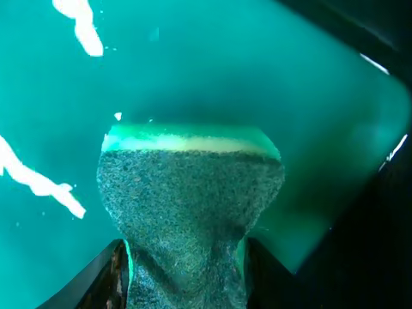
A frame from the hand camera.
What's the camera's distance to the spot at pixel [322, 106]? [m]
Looks like 0.107 meters.
What distance is the soft sponge at [191, 197] from the camera at? [m]
I'd say 0.082 meters.
Estimate how far the dark green tray at [272, 69] lies from the soft sponge at [191, 197] in the physical scene. [m]
I'd say 0.055 meters.
Range to the spot at pixel [91, 42]? [m]
Somewhere near 0.093 meters.
Determine whether the dark green tray at [272, 69] is positioned at a distance of less than 0.079 meters from the camera. Reply YES or NO.
NO
In this picture, how far from the camera is the spot at pixel [296, 208]? [m]
About 0.120 meters.
